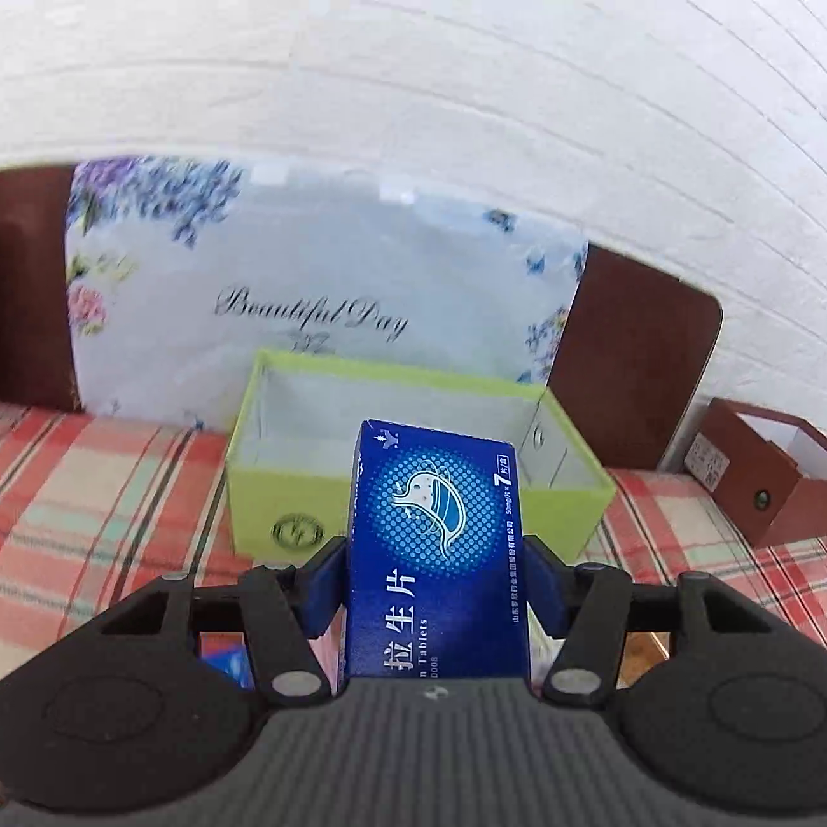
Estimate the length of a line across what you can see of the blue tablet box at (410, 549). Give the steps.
Physical size ≈ 4.9 cm
Edge pixels: (348, 549), (519, 549)
Size in pixels = 519 − 348 = 171 px
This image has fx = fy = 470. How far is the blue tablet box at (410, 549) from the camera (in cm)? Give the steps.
Depth = focal length × physical size ÷ size in pixels = 470 × 4.9 ÷ 171 = 13.5 cm
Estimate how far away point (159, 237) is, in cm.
33.1
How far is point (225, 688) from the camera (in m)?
0.056
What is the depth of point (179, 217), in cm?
32.7
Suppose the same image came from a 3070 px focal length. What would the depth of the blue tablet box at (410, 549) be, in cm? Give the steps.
Depth = focal length × physical size ÷ size in pixels = 3070 × 4.9 ÷ 171 = 88.0 cm
